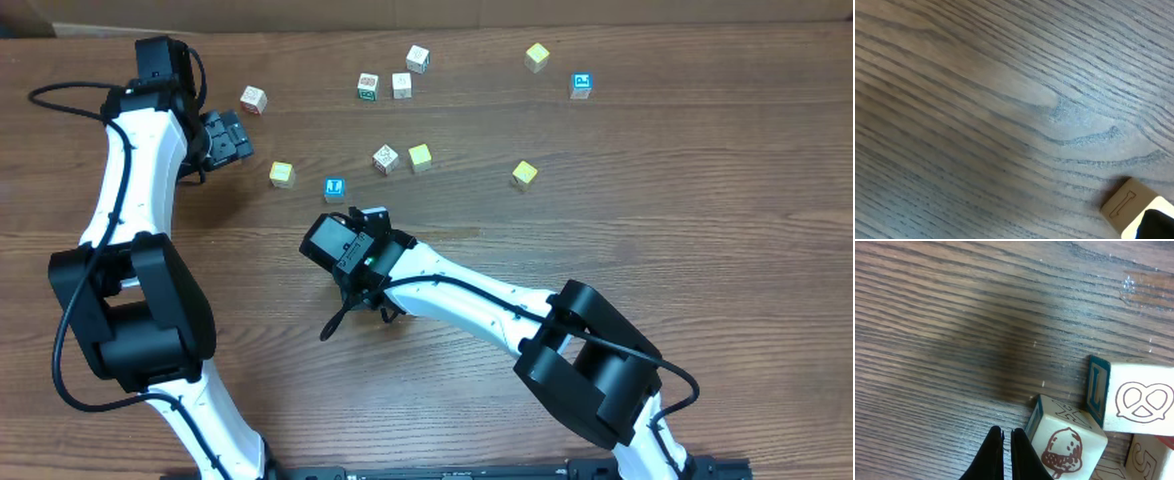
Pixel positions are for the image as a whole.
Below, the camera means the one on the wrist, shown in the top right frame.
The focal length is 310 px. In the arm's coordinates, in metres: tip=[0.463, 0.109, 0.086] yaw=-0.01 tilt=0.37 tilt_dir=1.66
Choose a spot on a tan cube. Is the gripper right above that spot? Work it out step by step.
Tan cube: at (1131, 203)
Going straight down, the gripper lands at: (979, 163)
Offset right in the picture ~ 0.083 m
Offset up in the picture ~ -0.017 m
Picture right, in the arm's axes = (cos(yaw), sin(yaw)) = (cos(-0.01), sin(-0.01)) = (1.000, -0.010)
Picture up, in the arm's axes = (-sin(yaw), cos(yaw)) = (0.010, 1.000)
Move = offset right * picture right + offset up * picture up = 0.083 * (1.000, -0.010) + (-0.017) * (0.010, 1.000) = (0.083, -0.018) m
Goal = tip + move = (0.463, 0.109) + (0.083, -0.018) = (0.546, 0.091) m
Length of the move = sqrt(0.083**2 + (-0.018)**2) = 0.085 m
Lined up (within 0.02 m)? 0.085 >= 0.02, so no
